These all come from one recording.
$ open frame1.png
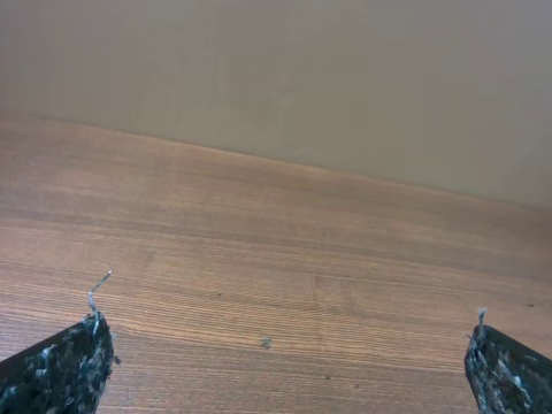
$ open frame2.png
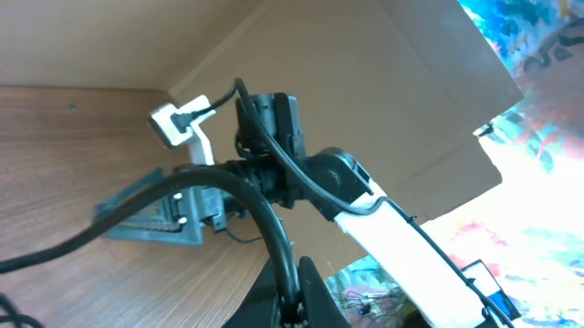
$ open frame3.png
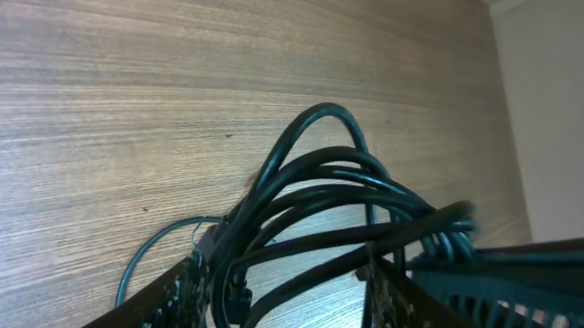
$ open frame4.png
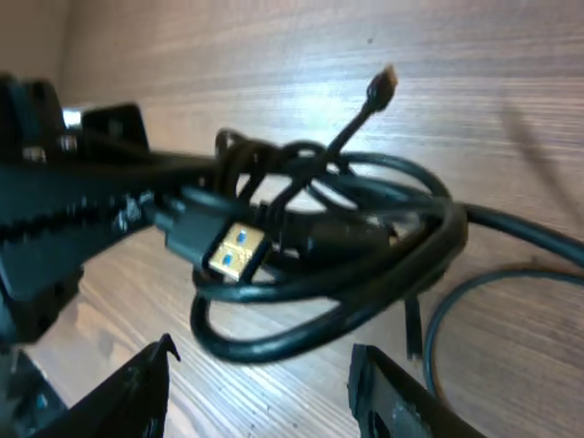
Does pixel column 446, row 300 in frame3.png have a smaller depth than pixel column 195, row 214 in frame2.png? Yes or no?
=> Yes.
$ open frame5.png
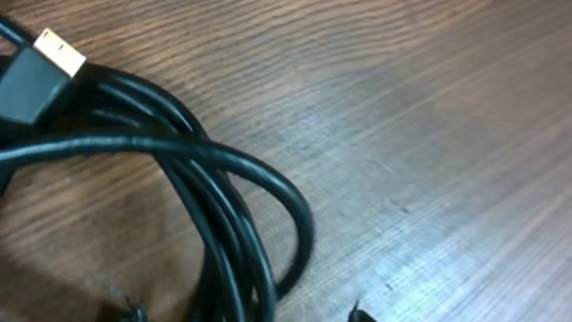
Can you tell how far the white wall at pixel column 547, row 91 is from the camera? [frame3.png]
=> Approximately 63.2 cm.
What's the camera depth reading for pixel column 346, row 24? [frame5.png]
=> Approximately 18.5 cm.
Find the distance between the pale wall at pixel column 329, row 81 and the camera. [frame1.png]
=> Approximately 56.8 cm.
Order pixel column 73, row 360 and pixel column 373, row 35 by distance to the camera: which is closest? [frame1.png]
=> Pixel column 73, row 360.
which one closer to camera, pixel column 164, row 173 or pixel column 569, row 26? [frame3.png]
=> Pixel column 164, row 173.
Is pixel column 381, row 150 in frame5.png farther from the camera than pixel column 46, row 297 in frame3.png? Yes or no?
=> No.
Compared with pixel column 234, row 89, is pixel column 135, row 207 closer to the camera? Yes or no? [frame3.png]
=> Yes.
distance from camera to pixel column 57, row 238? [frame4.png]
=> Approximately 12.5 cm.
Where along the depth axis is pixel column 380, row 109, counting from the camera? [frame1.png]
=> Approximately 58.9 cm.
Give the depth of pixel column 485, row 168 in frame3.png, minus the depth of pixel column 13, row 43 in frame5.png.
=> 48.0 cm.
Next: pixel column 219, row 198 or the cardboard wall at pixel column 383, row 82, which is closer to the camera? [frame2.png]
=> Pixel column 219, row 198.
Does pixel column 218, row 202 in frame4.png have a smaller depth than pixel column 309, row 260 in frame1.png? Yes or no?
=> Yes.
